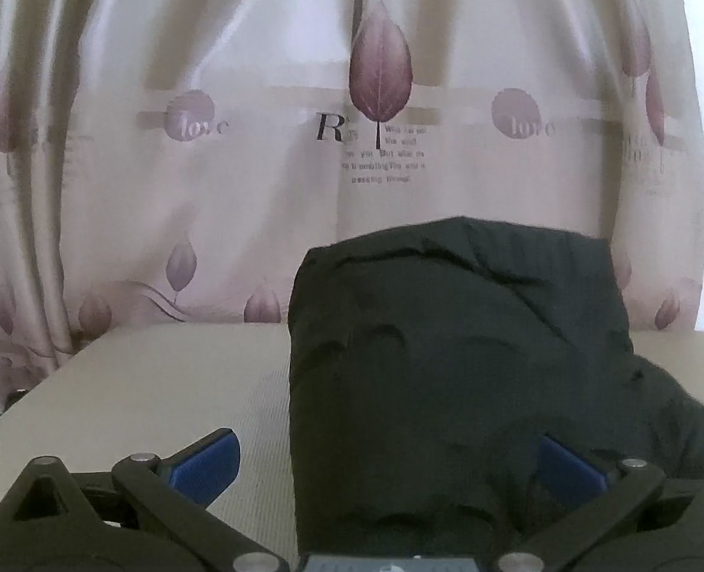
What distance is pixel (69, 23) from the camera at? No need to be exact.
roughly 49cm
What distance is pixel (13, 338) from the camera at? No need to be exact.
roughly 65cm
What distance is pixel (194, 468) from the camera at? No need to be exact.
roughly 10cm
